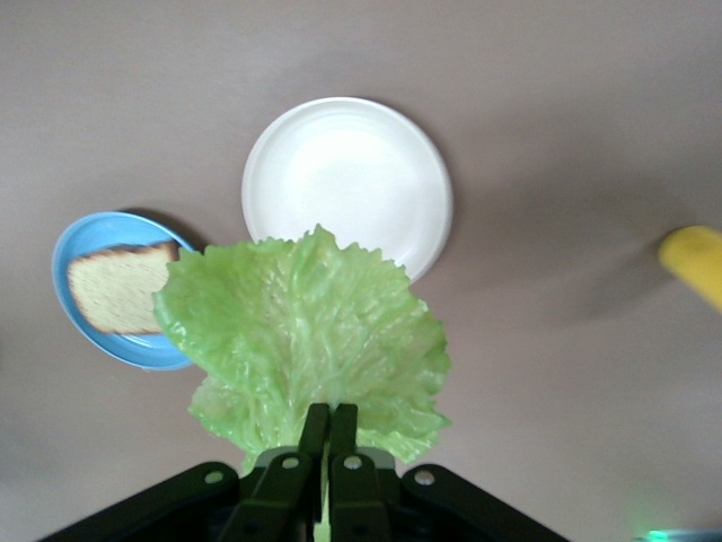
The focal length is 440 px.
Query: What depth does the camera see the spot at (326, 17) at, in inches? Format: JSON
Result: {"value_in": 14.9}
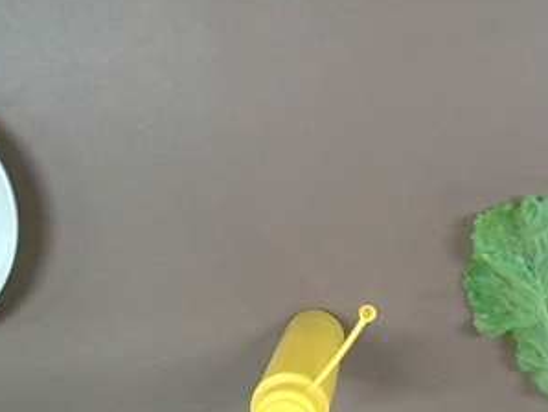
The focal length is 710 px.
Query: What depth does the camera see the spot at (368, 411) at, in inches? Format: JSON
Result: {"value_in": 22.5}
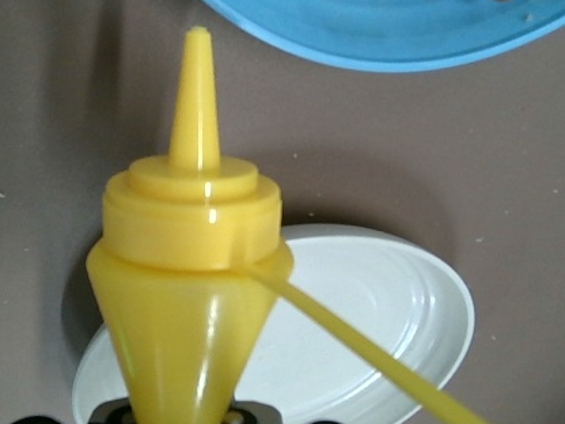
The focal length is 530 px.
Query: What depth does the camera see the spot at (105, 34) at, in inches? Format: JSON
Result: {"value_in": 6.3}
